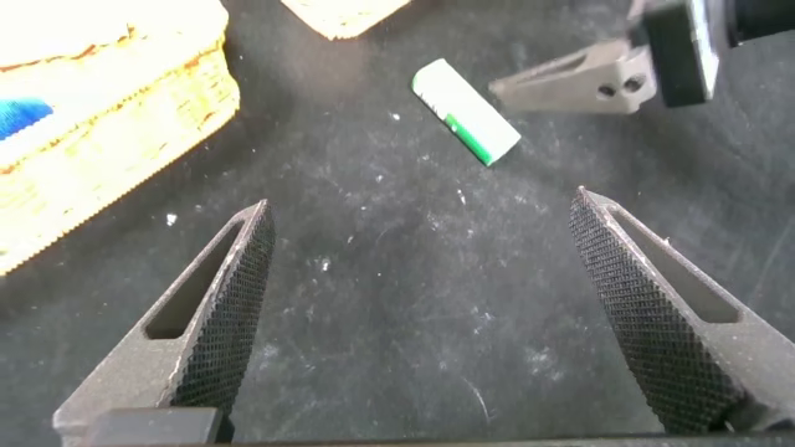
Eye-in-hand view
### 0.6 in of clearance, enough for the pack?
No

### How much does the pack measure along its longest side? A rough figure will do.
3 in

### Give me the range from the camera to the pack. A rough figure will do.
11 in

